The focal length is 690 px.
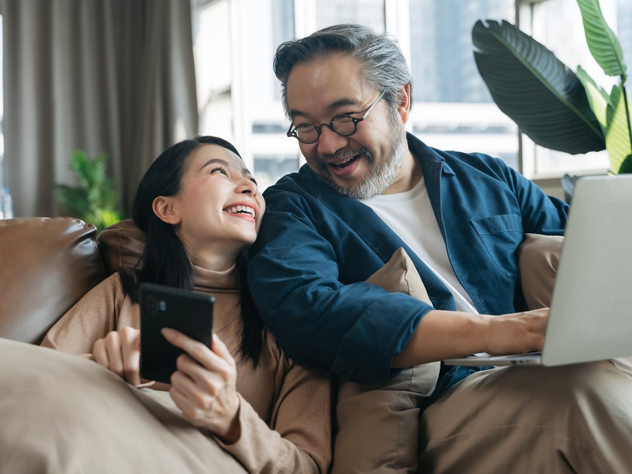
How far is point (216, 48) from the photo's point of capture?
206 inches

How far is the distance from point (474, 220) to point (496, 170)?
0.25 meters

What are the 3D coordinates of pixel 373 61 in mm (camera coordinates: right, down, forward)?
(148, -452, 1765)

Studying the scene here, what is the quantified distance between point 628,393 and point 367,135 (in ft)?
2.94

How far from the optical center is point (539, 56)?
2211mm

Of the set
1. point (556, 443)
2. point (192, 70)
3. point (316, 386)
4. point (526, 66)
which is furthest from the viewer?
point (192, 70)

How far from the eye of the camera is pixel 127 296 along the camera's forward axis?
152cm

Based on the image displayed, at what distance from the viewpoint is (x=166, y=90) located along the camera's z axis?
525 centimetres

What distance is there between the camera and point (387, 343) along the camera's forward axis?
1.19 m

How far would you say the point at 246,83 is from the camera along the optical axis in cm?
489

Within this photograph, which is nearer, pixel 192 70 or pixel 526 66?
pixel 526 66

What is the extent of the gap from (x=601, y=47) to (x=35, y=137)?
460 centimetres

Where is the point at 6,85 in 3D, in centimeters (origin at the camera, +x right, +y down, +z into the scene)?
(-247, -121, 543)

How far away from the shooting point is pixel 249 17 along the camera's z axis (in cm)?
496

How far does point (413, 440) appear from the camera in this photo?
4.07 feet

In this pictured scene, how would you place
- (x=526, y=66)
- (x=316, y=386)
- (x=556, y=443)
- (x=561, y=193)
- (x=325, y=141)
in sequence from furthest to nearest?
(x=561, y=193) → (x=526, y=66) → (x=325, y=141) → (x=316, y=386) → (x=556, y=443)

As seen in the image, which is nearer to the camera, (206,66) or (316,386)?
(316,386)

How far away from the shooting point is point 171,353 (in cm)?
95

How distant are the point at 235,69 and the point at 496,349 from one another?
4.09 m

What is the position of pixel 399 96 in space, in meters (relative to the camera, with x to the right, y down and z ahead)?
(0.23, -0.38, 1.86)

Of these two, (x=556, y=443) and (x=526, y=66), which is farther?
(x=526, y=66)

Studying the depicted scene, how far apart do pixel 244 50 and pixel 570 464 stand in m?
4.28

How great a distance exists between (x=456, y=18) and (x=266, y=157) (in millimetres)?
1619
